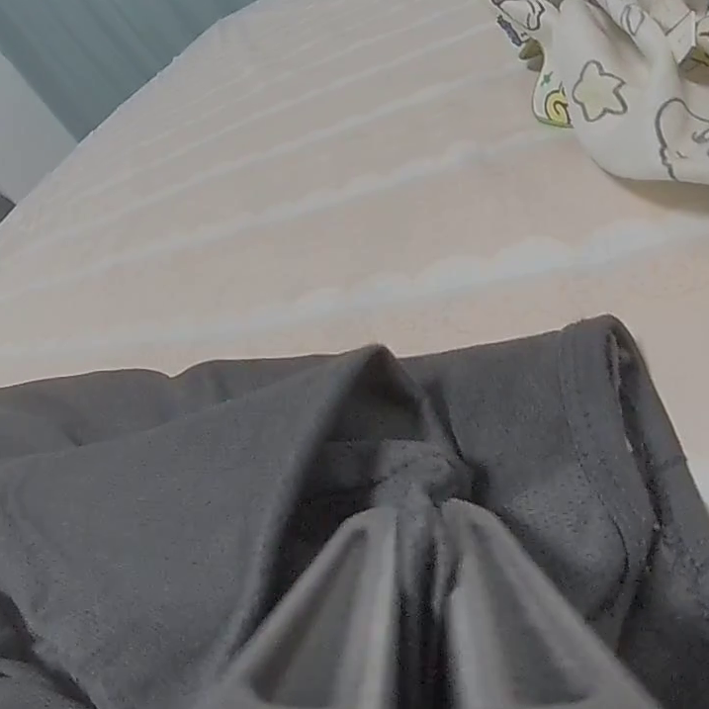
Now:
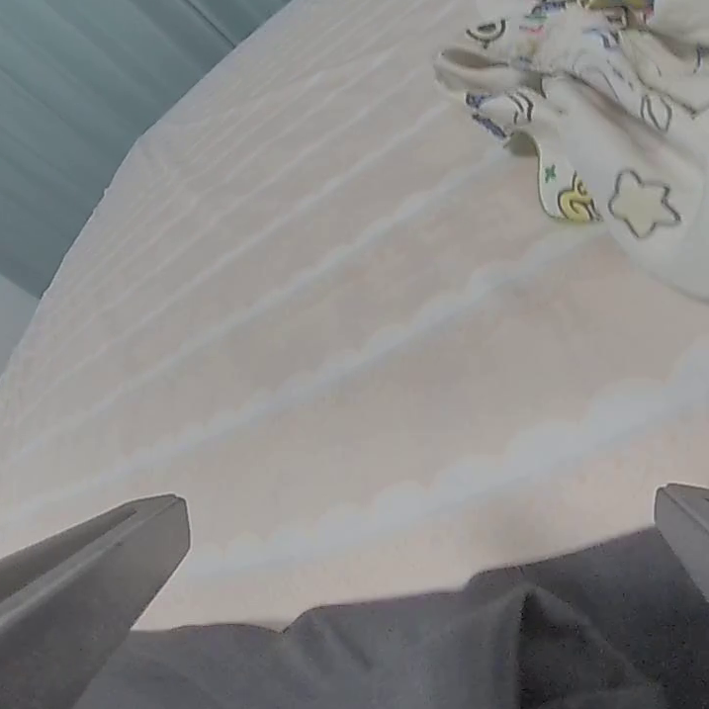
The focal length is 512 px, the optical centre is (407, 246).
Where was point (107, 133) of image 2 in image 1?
[192, 12]
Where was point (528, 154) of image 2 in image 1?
[536, 63]
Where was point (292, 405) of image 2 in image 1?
[265, 224]
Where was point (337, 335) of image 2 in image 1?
[325, 178]
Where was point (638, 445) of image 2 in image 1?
[529, 287]
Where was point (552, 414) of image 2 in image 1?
[469, 254]
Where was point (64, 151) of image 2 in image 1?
[148, 17]
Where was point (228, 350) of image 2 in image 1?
[232, 181]
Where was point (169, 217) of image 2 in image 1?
[224, 82]
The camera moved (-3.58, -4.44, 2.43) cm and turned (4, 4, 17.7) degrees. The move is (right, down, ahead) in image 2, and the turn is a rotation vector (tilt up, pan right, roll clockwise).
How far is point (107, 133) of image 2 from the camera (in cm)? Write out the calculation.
In image 1: (192, 12)
Lens distortion: too large to triangulate
Depth ≈ 172.6 cm
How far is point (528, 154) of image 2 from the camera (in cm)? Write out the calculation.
In image 1: (536, 63)
Lens distortion: too large to triangulate
Depth ≈ 24.4 cm
